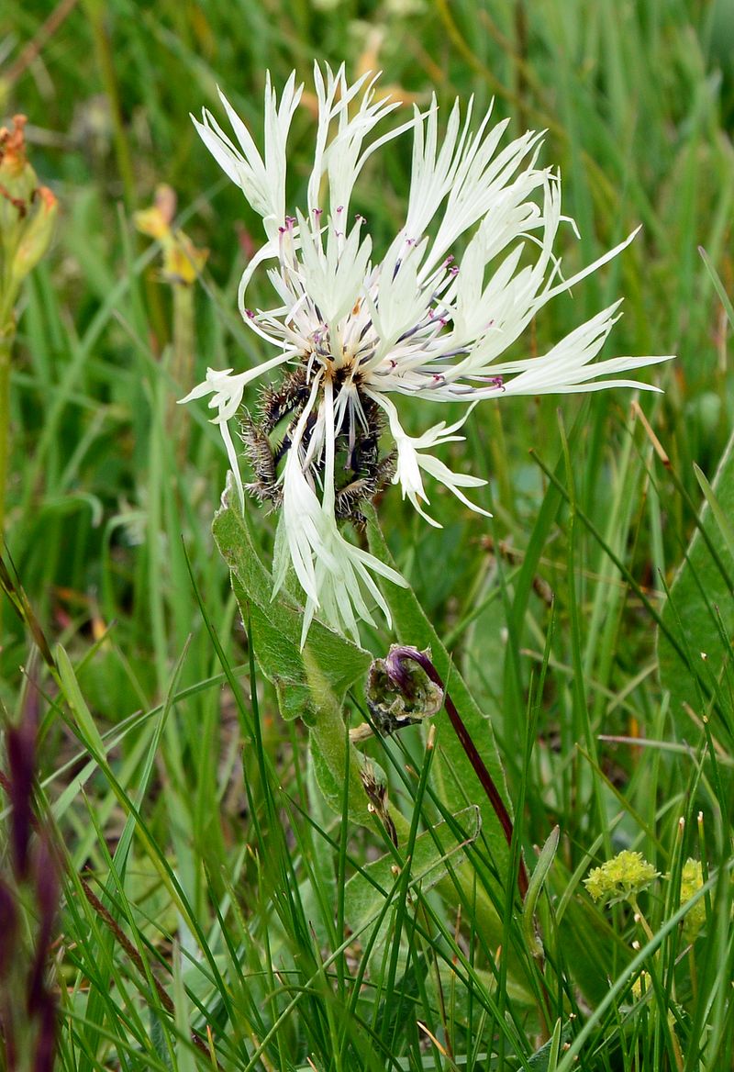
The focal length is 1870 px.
(1) I need to know: is the spot at pixel (x=1, y=314) over 20 cm from the camera? True or false?
Solution: true
(2) The spot at pixel (x=458, y=579) vs the withered bud at (x=401, y=690), which is nearer the lens? Answer in a sentence.
Solution: Between the spot at pixel (x=458, y=579) and the withered bud at (x=401, y=690), the one that comes first in depth is the withered bud at (x=401, y=690).
(3) What depth does the camera see the flower stem at (x=467, y=750) at? Roughly is fine. Answer in a sentence.
Solution: The flower stem at (x=467, y=750) is at a depth of 22 cm.
(4) Along the viewing direction, how far away is the green leaf at (x=299, y=667)? Roughly is fine. Answer in a sentence.
Solution: The estimated depth of the green leaf at (x=299, y=667) from the camera is 22 cm.
